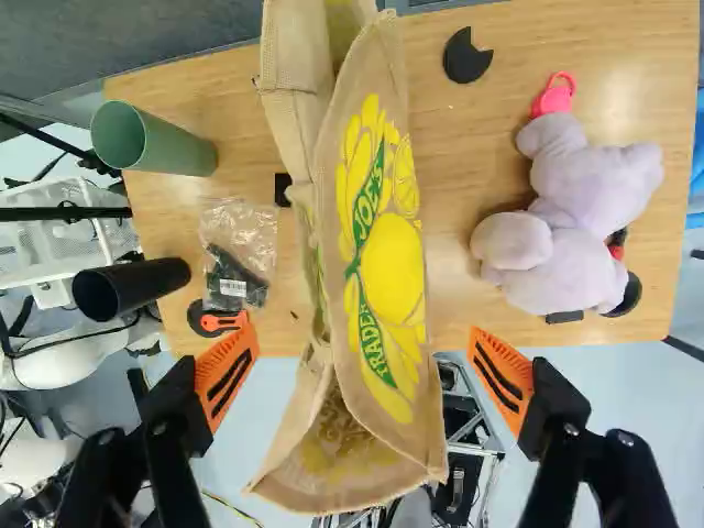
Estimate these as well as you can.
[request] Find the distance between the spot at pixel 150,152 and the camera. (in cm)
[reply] I'd say 35.5 cm.
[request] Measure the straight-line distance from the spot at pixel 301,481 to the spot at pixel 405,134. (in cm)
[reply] It comes to 44.8 cm.
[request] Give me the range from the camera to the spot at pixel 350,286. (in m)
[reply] I'd say 0.278 m.
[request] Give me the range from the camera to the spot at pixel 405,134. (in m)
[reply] Approximately 0.376 m.
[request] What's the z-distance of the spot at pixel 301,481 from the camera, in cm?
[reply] Looks like 27.0 cm.
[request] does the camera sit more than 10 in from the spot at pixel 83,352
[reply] yes
